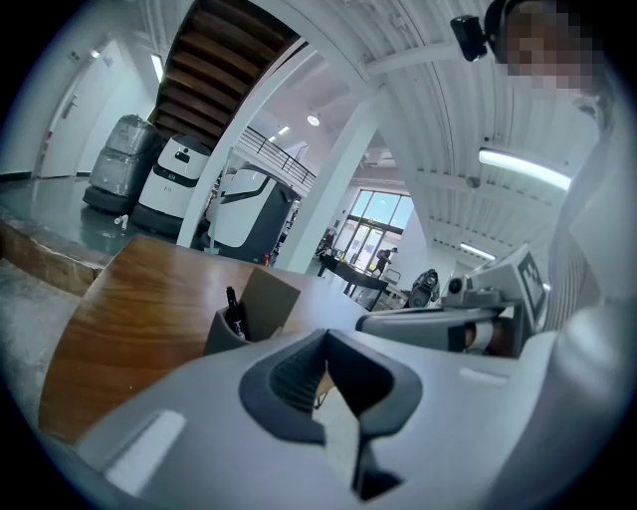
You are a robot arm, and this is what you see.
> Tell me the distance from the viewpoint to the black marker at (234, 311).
19 centimeters
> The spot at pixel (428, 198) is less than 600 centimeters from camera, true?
yes
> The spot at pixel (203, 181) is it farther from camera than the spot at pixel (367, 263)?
no
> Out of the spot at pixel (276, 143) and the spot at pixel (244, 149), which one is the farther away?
the spot at pixel (276, 143)
